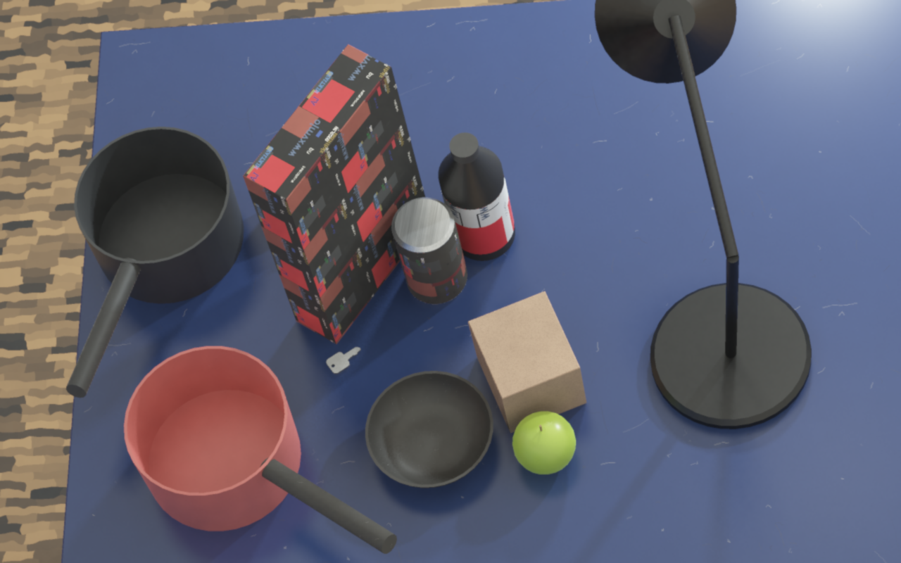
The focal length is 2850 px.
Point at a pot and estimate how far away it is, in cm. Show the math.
Pixel: (225, 445)
Endpoints: (185, 524), (298, 439)
Size in pixels = sqrt((298 - 185)**2 + (524 - 439)**2) = 141 px
Actual size ~ 14.6 cm
Distance = focal length * actual size / size in pixels = 2850 * 14.6 / 141 = 295.1 cm
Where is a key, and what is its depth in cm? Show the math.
Pixel: (341, 360)
Endpoints: (330, 368), (359, 348)
Size in pixels = sqrt((359 - 330)**2 + (368 - 348)**2) = 35 px
Actual size ~ 3.8 cm
Distance = focal length * actual size / size in pixels = 2850 * 3.8 / 35 = 309.4 cm
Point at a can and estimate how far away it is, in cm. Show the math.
Pixel: (429, 250)
Endpoints: (400, 258), (460, 243)
Size in pixels = sqrt((460 - 400)**2 + (258 - 243)**2) = 62 px
Actual size ~ 6.5 cm
Distance = focal length * actual size / size in pixels = 2850 * 6.5 / 62 = 298.8 cm
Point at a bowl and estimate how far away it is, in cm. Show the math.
Pixel: (429, 429)
Endpoints: (385, 473), (473, 385)
Size in pixels = sqrt((473 - 385)**2 + (473 - 385)**2) = 124 px
Actual size ~ 13.0 cm
Distance = focal length * actual size / size in pixels = 2850 * 13.0 / 124 = 298.8 cm
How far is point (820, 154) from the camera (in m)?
3.084
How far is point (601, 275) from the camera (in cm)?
304.6
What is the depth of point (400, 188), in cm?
299.6
